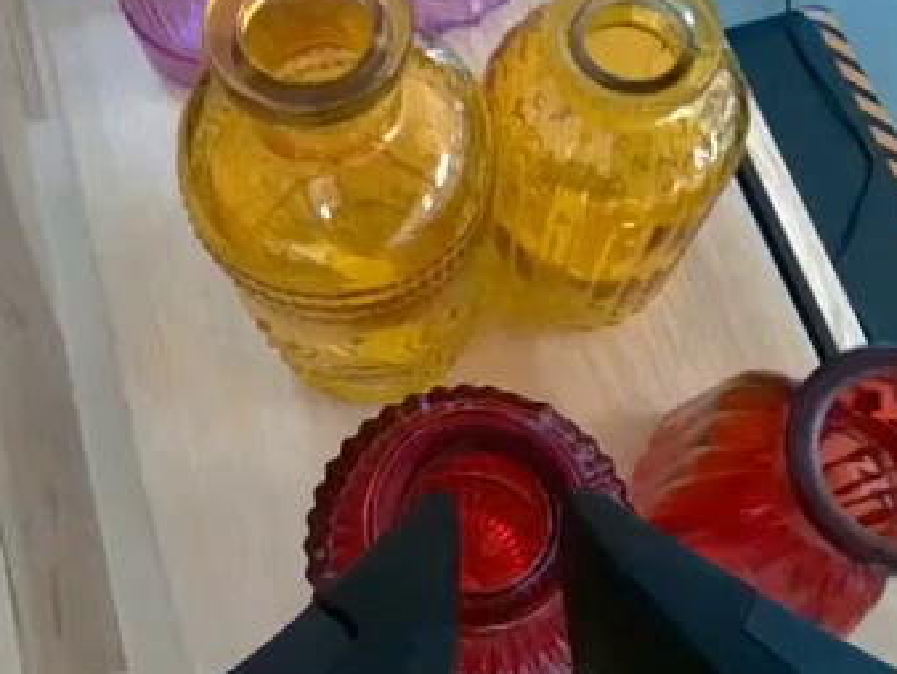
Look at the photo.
* **fingertips → the red vase located at (831,481):** 60 mm.
* **tool tip to the yellow vase located at (335,139) along axis:** 54 mm.
* **the yellow vase located at (335,139) L-R distance from jaws:** Left by 28 mm.
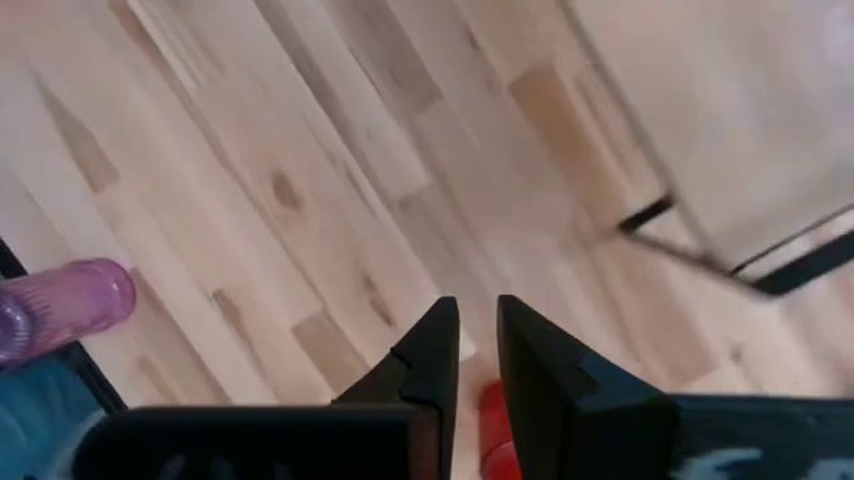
* **fingertips → the ribbed pink vase:** 366 mm.
